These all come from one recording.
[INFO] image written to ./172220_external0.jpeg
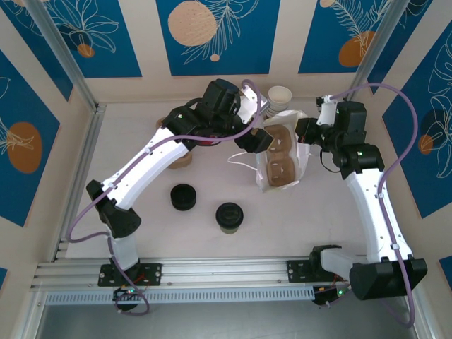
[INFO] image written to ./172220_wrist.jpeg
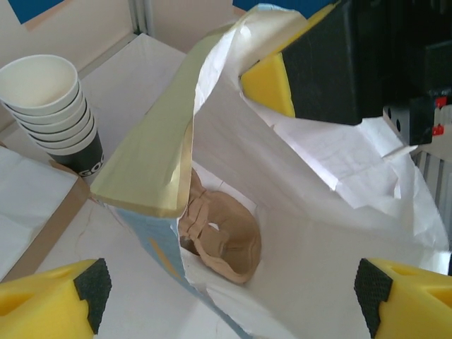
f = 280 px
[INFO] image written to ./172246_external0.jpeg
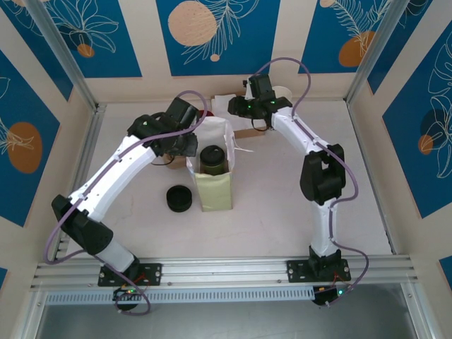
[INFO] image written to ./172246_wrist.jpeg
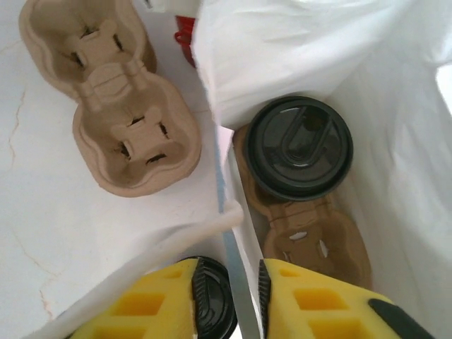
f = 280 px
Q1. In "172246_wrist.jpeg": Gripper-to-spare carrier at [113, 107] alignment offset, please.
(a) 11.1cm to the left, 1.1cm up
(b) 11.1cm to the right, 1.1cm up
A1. a

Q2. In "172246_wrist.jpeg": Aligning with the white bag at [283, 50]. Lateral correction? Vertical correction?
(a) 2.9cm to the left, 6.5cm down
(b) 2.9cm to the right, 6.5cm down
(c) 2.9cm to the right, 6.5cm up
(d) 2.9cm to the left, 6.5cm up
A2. c

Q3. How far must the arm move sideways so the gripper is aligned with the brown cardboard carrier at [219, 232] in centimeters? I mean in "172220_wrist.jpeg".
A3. 1.5cm to the left

